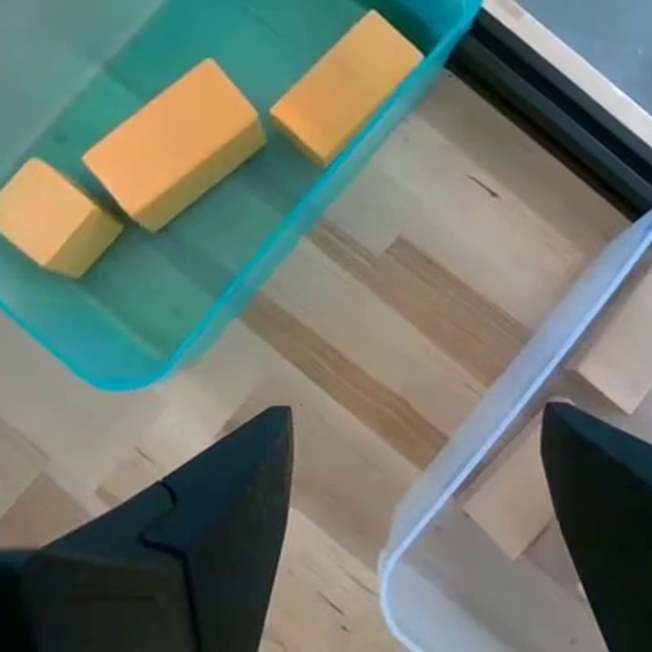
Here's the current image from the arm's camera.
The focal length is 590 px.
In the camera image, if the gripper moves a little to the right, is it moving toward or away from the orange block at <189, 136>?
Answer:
Away from
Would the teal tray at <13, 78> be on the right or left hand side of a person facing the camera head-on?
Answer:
Right
